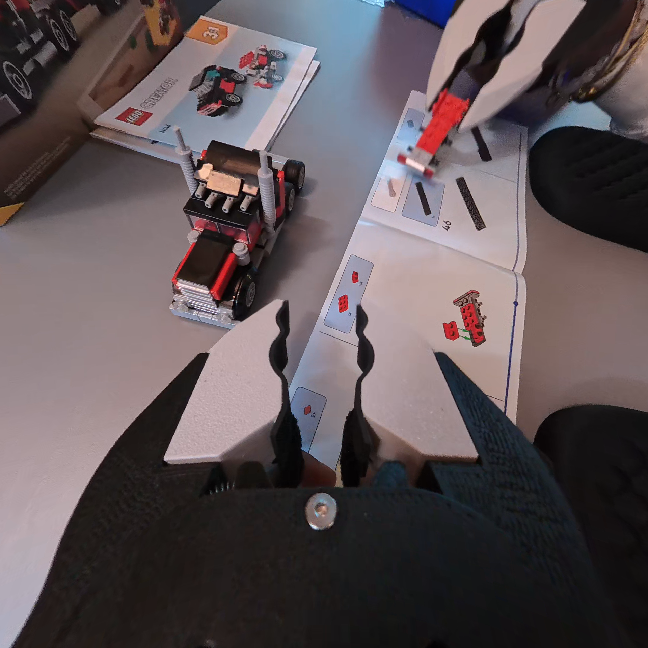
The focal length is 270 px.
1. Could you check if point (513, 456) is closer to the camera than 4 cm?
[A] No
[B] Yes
[A]
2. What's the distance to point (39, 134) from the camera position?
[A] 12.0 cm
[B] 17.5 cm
[B]
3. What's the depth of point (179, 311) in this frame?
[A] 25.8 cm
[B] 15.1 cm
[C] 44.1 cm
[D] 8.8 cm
[B]
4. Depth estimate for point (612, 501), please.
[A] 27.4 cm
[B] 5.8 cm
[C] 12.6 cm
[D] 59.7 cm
[C]
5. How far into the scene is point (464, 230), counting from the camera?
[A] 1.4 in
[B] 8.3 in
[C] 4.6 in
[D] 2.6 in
[B]
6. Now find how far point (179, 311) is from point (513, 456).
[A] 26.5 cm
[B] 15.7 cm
[B]
